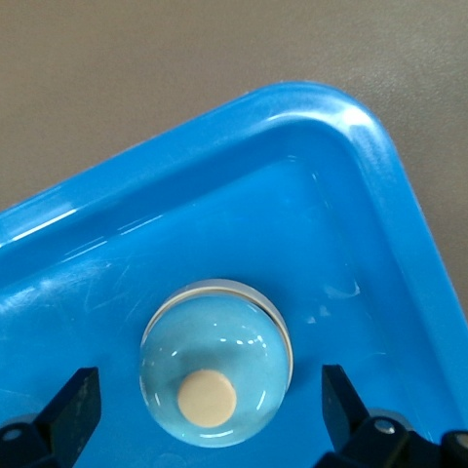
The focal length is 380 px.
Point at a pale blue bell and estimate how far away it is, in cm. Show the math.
Pixel: (214, 363)
Edge pixels: (216, 279), (216, 448)
Apparent size = 448 - 279 = 169 px
Actual size ≈ 6.3 cm
Distance = focal length * actual size / apparent size = 380 * 6.3 / 169 = 14.2 cm
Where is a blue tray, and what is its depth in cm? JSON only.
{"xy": [48, 263], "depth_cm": 16.5}
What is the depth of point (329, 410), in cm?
13.7
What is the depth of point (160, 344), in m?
0.14
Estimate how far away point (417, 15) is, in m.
0.15
